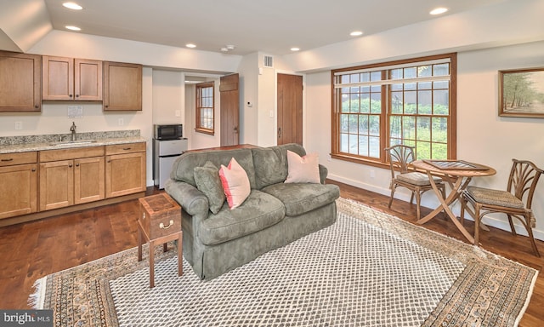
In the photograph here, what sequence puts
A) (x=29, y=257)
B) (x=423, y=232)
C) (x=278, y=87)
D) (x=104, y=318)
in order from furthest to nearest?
(x=278, y=87), (x=423, y=232), (x=29, y=257), (x=104, y=318)

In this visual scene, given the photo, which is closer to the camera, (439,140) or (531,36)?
(531,36)

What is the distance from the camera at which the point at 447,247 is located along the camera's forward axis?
2945 mm

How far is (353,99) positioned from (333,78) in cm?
58

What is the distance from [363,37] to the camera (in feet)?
14.4

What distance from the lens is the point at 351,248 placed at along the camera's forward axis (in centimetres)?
290

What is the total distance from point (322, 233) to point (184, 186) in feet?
5.16

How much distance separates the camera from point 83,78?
415 centimetres

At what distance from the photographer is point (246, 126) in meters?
5.71

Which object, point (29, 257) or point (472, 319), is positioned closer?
point (472, 319)

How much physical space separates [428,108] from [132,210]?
4.47 metres

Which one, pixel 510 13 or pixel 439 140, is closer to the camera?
pixel 510 13

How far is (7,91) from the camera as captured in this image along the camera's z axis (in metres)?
3.59

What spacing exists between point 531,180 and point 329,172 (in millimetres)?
3202

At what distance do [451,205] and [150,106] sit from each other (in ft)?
16.3

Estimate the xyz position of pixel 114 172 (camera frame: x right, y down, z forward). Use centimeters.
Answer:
(-230, 13, 424)

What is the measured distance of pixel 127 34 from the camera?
4.21 m

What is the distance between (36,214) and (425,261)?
4.51 metres

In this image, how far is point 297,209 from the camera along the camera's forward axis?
296 centimetres

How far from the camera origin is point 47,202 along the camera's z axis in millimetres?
3725

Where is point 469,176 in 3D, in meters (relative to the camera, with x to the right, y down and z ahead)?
(2.09, 0.14, 3.08)

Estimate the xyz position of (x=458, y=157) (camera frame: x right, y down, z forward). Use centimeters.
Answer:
(250, -7, 390)

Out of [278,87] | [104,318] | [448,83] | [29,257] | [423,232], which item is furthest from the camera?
[278,87]
